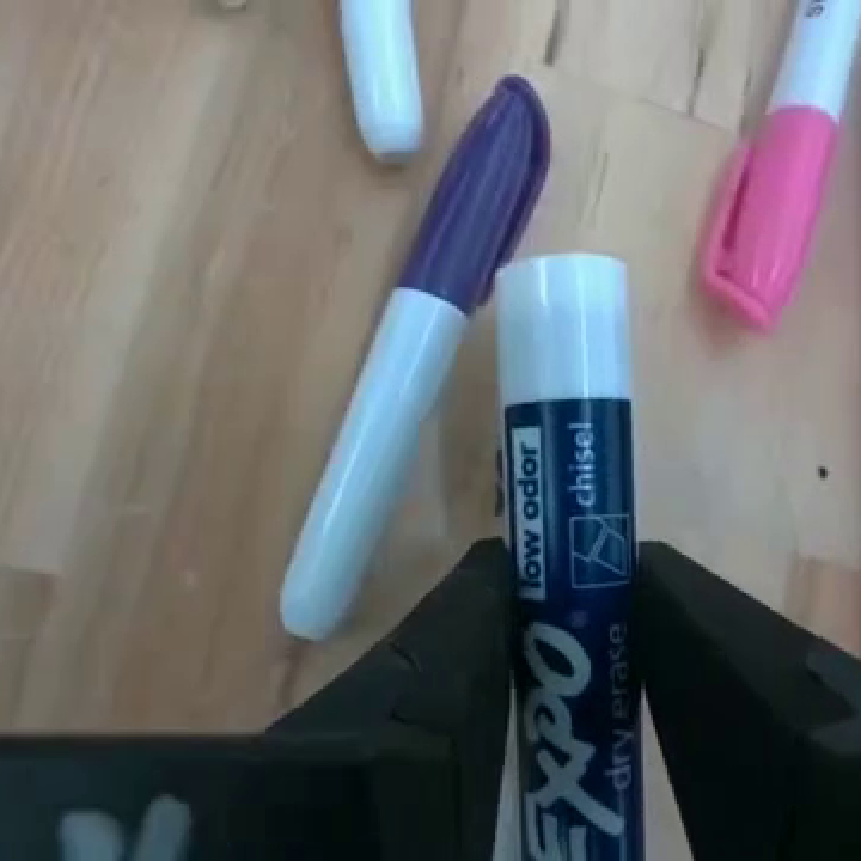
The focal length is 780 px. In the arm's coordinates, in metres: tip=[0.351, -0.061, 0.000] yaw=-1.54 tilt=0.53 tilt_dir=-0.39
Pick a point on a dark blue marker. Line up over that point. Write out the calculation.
Dark blue marker: pixel (565, 646)
Where the gripper would land: (572, 564)
Gap right in the picture ≈ -0.005 m
Gap up in the picture ≈ -0.009 m
Picture right, in the arm's axes = (cos(yaw), sin(yaw)) = (cos(-1.54), sin(-1.54)) = (0.031, -1.000)
Picture up, in the arm's axes = (-sin(yaw), cos(yaw)) = (1.000, 0.031)
Move = gap right * picture right + gap up * picture up = -0.005 * (0.031, -1.000) + (-0.009) * (1.000, 0.031) = (-0.009, 0.005) m
New position = tip + move = (0.351, -0.061) + (-0.009, 0.005) = (0.342, -0.056) m
Length of the move = sqrt((-0.009)^2 + 0.005^2) = 0.010 m
Lined up to begin with (within 0.02 m)? 0.010 < 0.02, so yes
